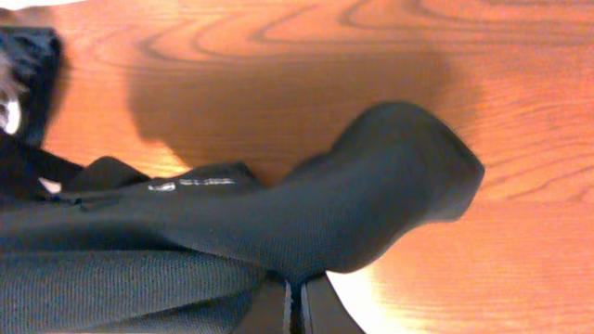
Q: I want to know how far the spot at pixel (x=50, y=114) is from the camera. Answer in meters. Reply in plain English.
A: From the viewpoint of this photo, the spot at pixel (x=50, y=114) is 0.532 m away.
Q: Does the spot at pixel (x=186, y=71) lie farther from the camera than the spot at pixel (x=504, y=137)?
A: Yep
Q: How far away does the spot at pixel (x=467, y=81) sit from the point where this was shot, in meters? Reply in plain English.
A: The camera's distance to the spot at pixel (x=467, y=81) comes out to 0.390 m.
